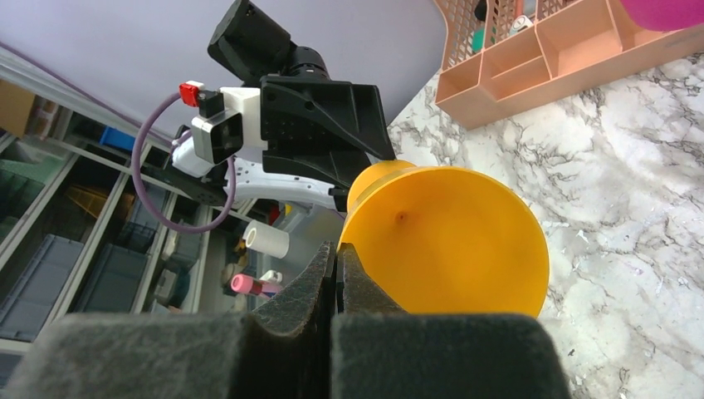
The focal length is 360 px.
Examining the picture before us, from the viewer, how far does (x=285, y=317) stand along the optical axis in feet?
0.24

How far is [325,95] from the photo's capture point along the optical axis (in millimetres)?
298

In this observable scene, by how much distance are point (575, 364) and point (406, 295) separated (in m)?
0.30

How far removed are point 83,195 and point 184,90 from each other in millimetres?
2468

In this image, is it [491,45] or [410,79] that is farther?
[410,79]

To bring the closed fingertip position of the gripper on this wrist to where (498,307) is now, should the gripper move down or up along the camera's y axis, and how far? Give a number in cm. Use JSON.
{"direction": "down", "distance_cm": 3.1}

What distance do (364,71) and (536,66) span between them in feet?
1.25

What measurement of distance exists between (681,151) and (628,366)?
22.2 centimetres

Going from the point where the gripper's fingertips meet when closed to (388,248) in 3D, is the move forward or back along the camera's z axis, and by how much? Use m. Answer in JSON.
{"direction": "forward", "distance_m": 0.041}

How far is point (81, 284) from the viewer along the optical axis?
1884 millimetres

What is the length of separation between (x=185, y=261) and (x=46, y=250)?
731 mm

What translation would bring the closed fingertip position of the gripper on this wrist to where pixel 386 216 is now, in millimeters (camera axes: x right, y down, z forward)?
(22, -11, 40)

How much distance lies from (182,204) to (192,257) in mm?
520

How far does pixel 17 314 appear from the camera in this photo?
1669 millimetres

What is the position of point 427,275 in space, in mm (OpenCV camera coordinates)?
(38, 38, 185)

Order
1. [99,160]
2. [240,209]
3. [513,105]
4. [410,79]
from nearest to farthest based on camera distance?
[513,105], [410,79], [99,160], [240,209]

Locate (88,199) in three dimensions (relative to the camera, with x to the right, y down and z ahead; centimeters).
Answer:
(-167.2, -1.7, 224.1)

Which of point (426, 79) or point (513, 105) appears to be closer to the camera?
point (513, 105)

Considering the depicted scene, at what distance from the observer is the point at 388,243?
0.625 ft

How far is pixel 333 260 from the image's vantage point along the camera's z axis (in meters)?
0.12

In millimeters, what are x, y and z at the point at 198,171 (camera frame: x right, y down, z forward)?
(-248, -48, 571)

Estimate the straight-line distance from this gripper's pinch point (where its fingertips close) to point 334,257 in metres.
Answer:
0.03

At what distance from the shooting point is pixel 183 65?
704 mm

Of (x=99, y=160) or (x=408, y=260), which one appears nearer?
(x=408, y=260)

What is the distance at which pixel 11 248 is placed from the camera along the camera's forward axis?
69.32 inches

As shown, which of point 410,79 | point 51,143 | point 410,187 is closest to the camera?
point 410,187

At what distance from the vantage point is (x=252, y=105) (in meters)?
0.32
